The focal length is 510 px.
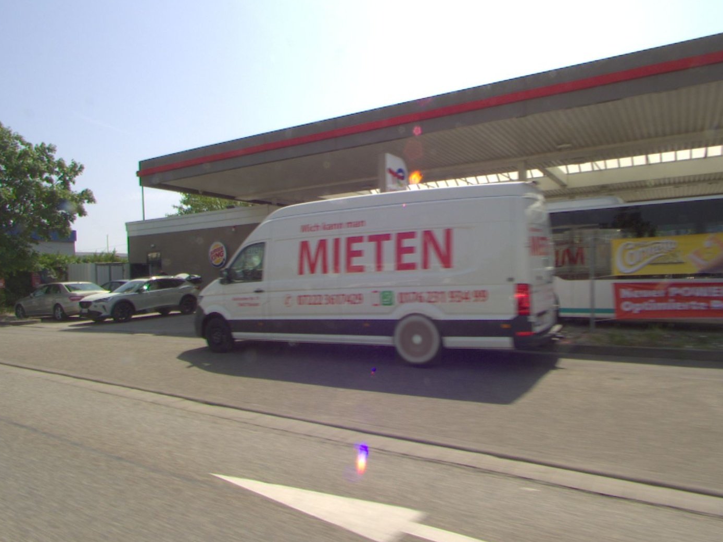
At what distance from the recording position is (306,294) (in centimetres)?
914

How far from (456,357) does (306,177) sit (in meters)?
11.6

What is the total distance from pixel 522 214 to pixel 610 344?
338 cm

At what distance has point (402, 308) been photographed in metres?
8.16

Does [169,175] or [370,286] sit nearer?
[370,286]

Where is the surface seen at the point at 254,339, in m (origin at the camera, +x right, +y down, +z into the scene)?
(-2.04, 1.26, 9.87)

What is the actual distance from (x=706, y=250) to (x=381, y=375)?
650cm

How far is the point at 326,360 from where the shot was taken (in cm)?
934

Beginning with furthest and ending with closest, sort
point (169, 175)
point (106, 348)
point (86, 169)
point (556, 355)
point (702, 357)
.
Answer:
point (86, 169) → point (169, 175) → point (106, 348) → point (556, 355) → point (702, 357)

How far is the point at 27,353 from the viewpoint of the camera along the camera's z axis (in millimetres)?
11946

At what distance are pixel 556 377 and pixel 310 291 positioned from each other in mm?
4304

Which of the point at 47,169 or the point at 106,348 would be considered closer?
the point at 106,348

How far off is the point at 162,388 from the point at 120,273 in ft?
75.4

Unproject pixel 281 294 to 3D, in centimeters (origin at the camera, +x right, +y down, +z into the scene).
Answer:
(-147, 41, 945)

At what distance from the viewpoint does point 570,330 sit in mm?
12324

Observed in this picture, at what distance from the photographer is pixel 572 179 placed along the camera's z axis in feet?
73.9

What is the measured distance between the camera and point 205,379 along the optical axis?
323 inches

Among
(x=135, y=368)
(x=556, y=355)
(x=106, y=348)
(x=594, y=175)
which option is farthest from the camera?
(x=594, y=175)

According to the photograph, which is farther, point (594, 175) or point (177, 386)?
point (594, 175)

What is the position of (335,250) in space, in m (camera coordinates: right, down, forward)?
(-0.43, -0.33, 8.87)

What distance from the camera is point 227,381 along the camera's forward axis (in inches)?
315

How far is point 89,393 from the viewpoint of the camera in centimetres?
780

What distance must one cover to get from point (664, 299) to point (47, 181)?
77.1 ft
